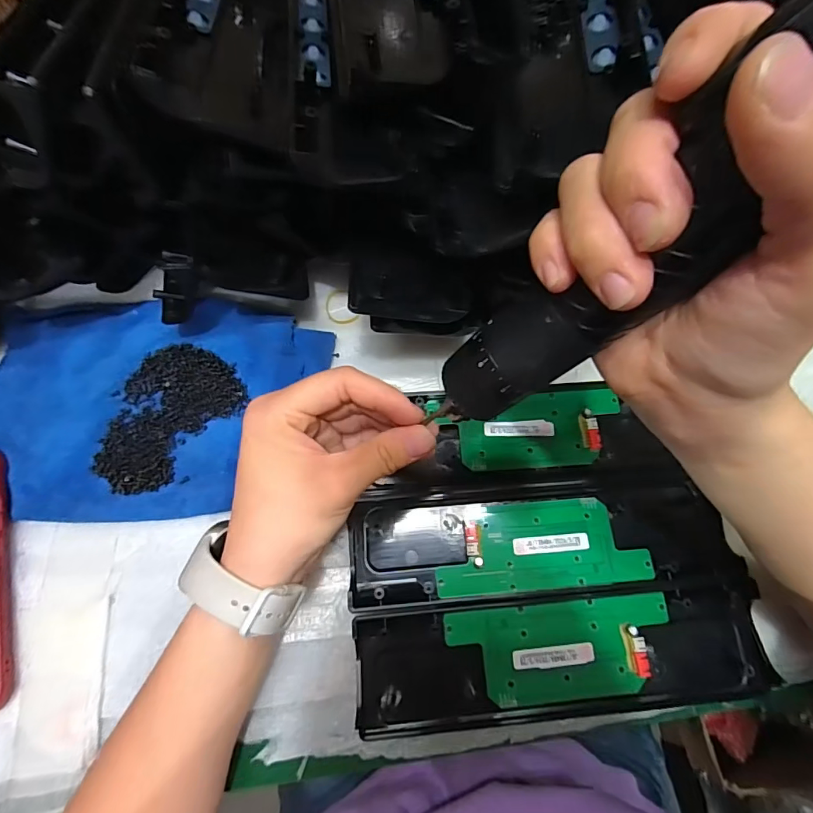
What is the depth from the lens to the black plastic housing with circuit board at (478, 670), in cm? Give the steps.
Edge pixels: (359, 681), (761, 643)
Physical span across the view ~ 24.4 cm
Apparent span = sqrt((761 - 359)**2 + (681 - 643)**2) = 404 px
Focal length ~ 460 px
Distance = focal length * physical span / apparent span = 460 * 24.4 / 404 = 27.8 cm
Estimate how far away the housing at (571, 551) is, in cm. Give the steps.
Edge pixels: (350, 551), (720, 524)
Physical span across the view ~ 24.6 cm
Apparent span = sqrt((720 - 350)**2 + (551 - 524)**2) = 371 px
Distance = focal length * physical span / apparent span = 460 * 24.6 / 371 = 30.5 cm
